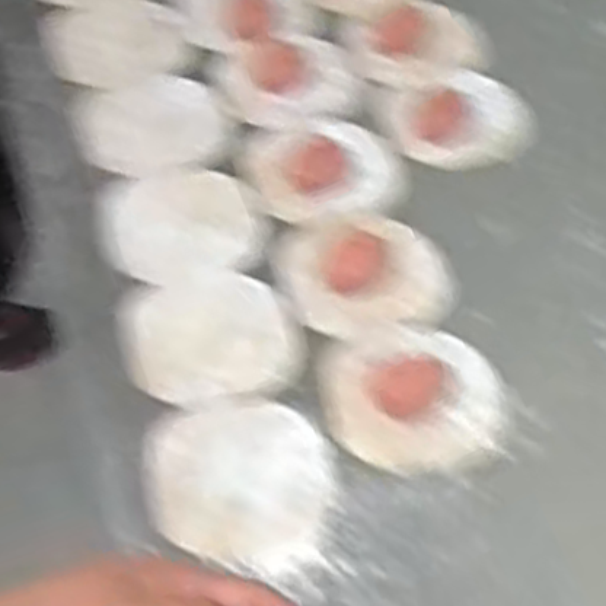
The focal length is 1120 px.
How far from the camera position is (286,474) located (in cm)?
56.9

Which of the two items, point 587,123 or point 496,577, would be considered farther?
point 587,123

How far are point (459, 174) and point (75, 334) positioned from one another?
3.287ft

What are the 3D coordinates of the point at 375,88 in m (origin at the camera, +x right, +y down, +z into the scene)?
(0.047, -0.140, 0.723)

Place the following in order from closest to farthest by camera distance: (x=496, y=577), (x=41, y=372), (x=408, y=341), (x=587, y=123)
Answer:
(x=496, y=577) < (x=408, y=341) < (x=587, y=123) < (x=41, y=372)

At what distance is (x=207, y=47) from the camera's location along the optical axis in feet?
2.404

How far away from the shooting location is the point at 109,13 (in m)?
0.761

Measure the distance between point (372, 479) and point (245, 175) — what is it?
21.4cm

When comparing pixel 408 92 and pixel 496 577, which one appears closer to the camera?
pixel 496 577

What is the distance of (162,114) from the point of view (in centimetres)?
70.4

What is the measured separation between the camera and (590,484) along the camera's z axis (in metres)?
0.566

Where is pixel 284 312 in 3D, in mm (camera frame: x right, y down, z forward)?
(-10, 5, 618)

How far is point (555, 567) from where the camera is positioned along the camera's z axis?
0.544 metres

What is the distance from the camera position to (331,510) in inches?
22.05

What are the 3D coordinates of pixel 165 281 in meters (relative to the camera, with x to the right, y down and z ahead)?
(-0.076, -0.012, 0.626)

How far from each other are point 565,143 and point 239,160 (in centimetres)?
20.2

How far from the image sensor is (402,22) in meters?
0.744

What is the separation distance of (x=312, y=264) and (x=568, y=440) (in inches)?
6.64

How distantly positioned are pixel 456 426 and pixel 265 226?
16.6 cm

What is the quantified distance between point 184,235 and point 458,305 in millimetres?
159

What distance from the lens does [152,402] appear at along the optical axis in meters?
0.593

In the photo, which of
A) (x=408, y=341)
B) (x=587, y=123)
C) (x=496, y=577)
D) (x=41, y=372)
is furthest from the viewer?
(x=41, y=372)

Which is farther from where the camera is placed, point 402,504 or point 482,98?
point 482,98
